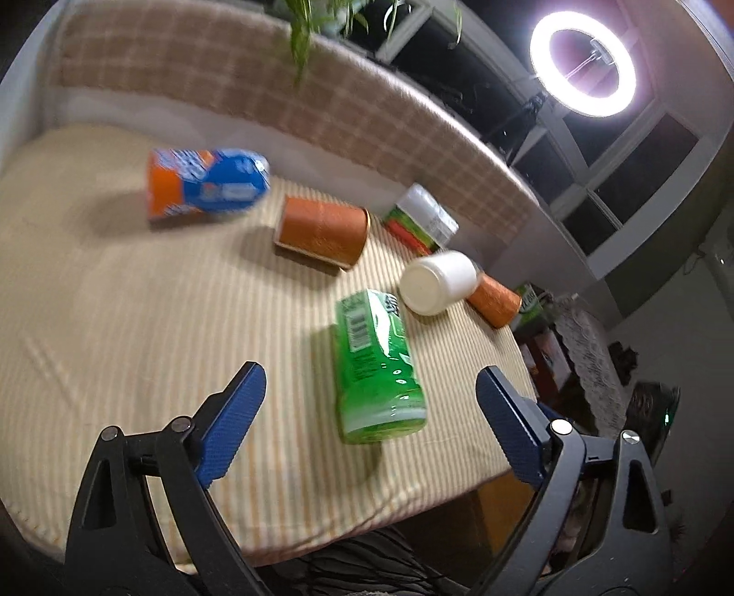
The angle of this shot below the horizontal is 40 degrees.
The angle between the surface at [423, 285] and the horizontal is 89 degrees.
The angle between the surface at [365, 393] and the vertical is 37 degrees.
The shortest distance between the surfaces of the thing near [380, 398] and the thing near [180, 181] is 130 mm.
